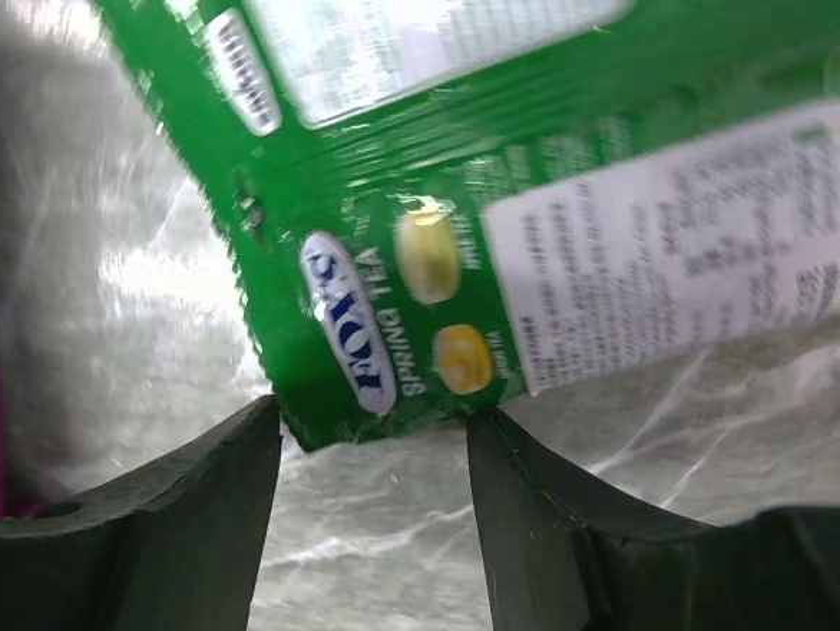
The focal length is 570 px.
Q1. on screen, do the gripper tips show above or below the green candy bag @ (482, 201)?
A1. below

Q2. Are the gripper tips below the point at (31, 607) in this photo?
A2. no

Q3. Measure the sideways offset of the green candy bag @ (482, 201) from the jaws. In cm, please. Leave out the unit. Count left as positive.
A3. -2.1

